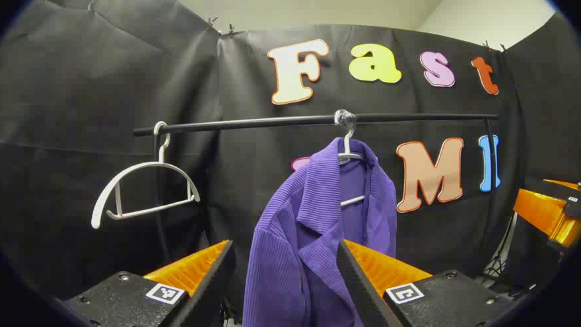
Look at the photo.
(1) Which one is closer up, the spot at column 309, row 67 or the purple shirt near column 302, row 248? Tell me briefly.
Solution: The purple shirt near column 302, row 248 is in front.
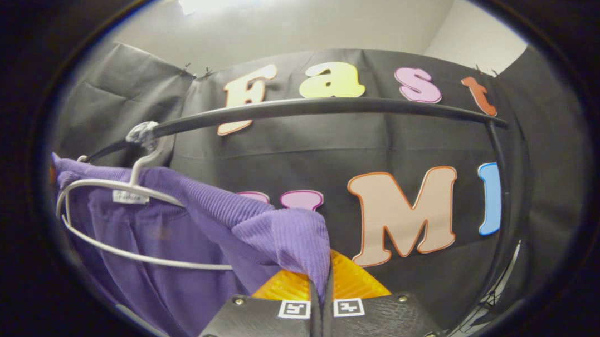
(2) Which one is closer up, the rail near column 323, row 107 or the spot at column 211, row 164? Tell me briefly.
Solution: The rail near column 323, row 107 is in front.
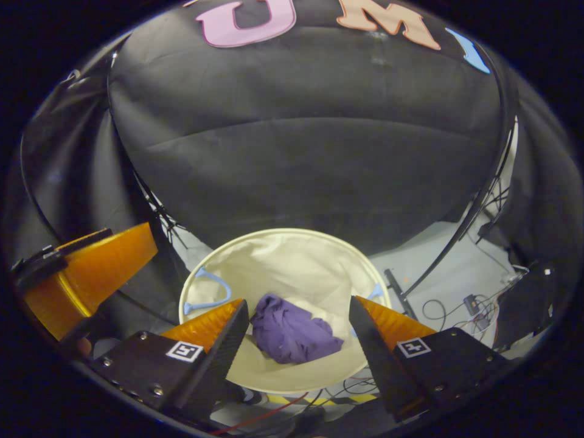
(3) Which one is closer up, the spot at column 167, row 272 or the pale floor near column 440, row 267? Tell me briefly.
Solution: The spot at column 167, row 272 is in front.
